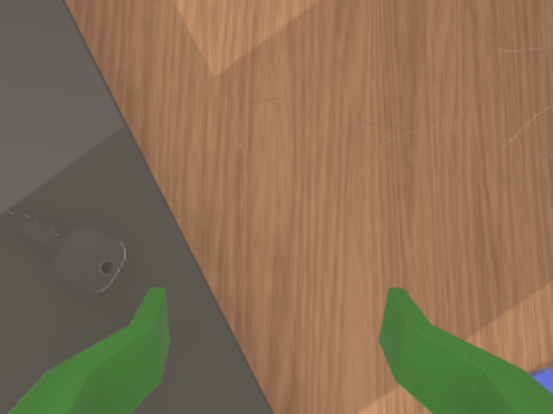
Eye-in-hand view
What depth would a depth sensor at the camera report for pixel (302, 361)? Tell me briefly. 16.5 cm or so.
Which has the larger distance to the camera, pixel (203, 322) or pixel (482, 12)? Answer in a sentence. Pixel (482, 12) lies farther out.
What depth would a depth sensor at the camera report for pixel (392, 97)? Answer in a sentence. It's about 19.7 cm away.
